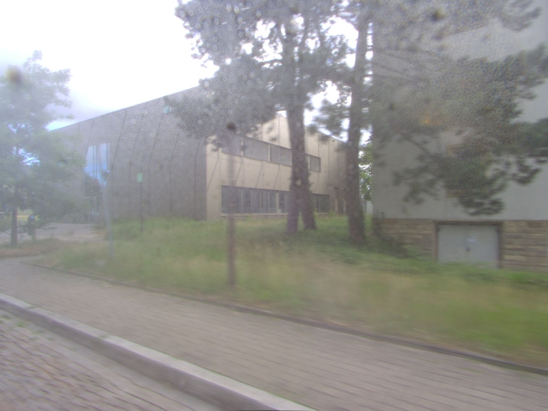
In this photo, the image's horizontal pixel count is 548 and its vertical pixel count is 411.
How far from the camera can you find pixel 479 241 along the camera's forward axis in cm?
1488

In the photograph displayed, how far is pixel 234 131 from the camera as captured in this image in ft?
18.2

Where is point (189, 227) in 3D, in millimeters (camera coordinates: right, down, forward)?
(-5091, 1274, 20132)

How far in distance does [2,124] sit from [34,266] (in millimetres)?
7745

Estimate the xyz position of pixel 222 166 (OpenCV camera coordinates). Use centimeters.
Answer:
(-388, -280, 2519)

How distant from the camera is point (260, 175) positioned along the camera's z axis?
29059mm

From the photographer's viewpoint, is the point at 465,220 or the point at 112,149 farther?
the point at 112,149

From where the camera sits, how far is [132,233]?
16.8 m

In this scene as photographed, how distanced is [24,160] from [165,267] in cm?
892

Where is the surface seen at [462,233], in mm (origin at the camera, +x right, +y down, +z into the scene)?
(8491, 1228, 15274)

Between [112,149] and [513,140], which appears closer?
[513,140]

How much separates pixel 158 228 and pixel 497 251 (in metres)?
16.5

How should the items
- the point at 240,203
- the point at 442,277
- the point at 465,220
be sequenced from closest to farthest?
the point at 442,277 < the point at 465,220 < the point at 240,203

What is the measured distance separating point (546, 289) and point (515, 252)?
9.69 m

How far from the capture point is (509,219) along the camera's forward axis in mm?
14011

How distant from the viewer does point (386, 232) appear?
1673 centimetres

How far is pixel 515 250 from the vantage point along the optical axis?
13815 millimetres

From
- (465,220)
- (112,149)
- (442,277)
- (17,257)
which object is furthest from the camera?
(112,149)

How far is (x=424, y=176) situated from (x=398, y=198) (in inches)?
276

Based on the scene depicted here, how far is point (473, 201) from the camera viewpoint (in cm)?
939

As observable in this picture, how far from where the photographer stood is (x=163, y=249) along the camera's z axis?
9.30 meters

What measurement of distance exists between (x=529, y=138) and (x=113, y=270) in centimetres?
1112

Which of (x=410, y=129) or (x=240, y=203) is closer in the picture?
(x=410, y=129)
